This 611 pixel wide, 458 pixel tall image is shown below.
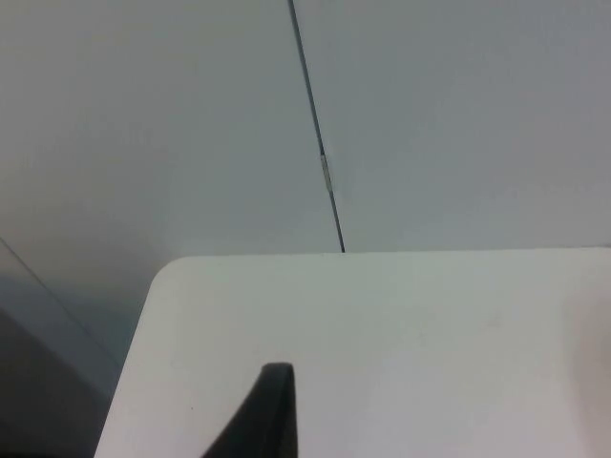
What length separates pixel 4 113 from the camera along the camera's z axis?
534 millimetres

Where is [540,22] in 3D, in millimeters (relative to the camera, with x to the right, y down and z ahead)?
(159, -149, 406)

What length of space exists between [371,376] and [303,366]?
2.59 inches

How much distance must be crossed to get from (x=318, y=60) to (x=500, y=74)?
0.137 m

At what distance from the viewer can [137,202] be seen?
61.0cm

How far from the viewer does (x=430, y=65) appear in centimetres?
44.2

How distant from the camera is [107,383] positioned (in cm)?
98.0

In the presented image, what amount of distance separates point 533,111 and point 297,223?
250 millimetres

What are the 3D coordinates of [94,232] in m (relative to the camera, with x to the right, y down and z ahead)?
(-0.239, -0.008, 0.658)

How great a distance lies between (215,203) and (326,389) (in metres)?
0.215

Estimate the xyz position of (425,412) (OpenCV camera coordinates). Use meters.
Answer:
(0.100, 0.149, 0.505)

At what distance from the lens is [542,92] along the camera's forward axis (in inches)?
17.72

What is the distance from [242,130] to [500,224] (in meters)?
0.264

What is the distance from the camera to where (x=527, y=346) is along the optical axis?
1.733 ft

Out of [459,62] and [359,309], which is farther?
[359,309]

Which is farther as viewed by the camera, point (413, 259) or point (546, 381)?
point (413, 259)

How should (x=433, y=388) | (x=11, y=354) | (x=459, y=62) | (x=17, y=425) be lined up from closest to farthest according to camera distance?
(x=459, y=62) < (x=433, y=388) < (x=11, y=354) < (x=17, y=425)

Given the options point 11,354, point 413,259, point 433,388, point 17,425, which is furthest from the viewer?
point 17,425

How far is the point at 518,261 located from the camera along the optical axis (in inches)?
23.13

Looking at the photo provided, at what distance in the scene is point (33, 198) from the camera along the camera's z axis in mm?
625

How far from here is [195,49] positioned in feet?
1.497

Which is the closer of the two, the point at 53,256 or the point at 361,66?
the point at 361,66

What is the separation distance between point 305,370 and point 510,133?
0.278 m
